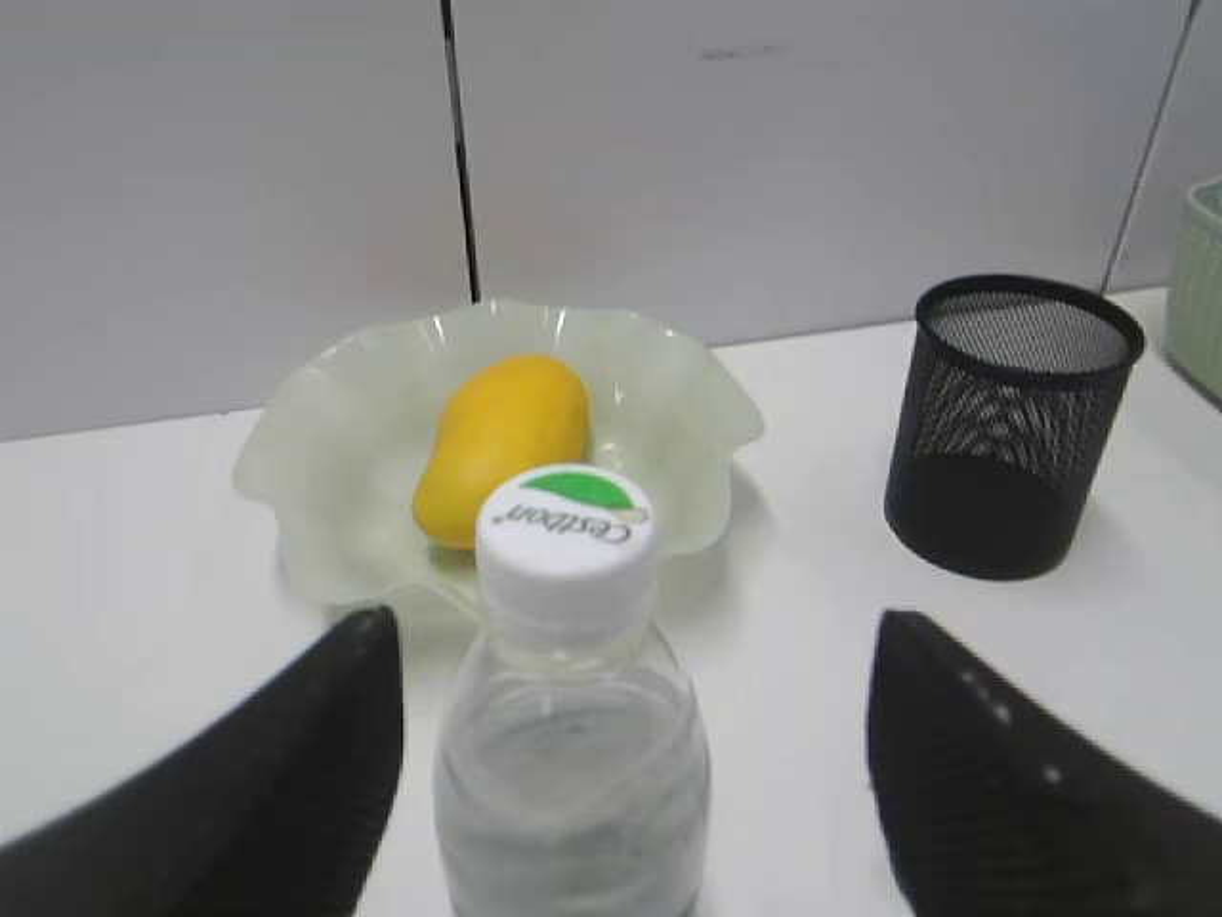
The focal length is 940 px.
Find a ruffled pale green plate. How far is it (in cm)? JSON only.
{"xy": [337, 449], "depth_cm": 41.2}
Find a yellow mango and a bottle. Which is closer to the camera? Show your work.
Yellow mango: at (520, 415), depth ≈ 39.3 cm
Bottle: at (569, 782), depth ≈ 16.9 cm
Depths: 16.9 < 39.3
Answer: bottle
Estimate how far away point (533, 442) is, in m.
0.385
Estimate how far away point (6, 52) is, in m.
0.384
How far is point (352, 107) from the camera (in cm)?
42.8
